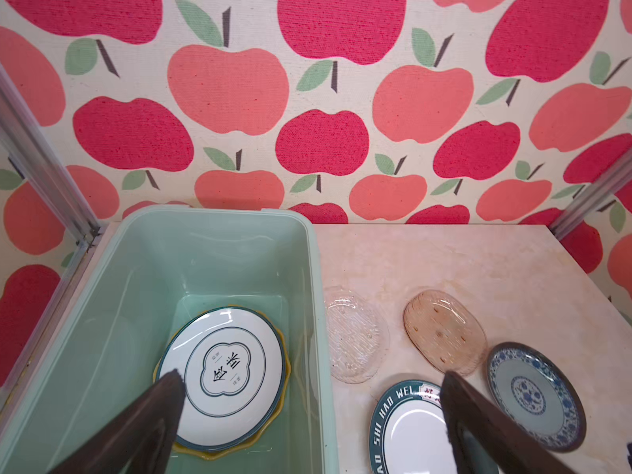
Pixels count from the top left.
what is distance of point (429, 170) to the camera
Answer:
Its depth is about 597 millimeters.
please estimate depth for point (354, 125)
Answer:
Roughly 501 millimeters.
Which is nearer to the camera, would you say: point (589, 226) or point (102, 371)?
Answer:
Point (102, 371) is closest.
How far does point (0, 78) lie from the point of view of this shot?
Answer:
365 millimeters, roughly.
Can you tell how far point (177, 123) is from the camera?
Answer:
It's roughly 453 millimeters from the lens.
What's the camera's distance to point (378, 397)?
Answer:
430 millimeters.
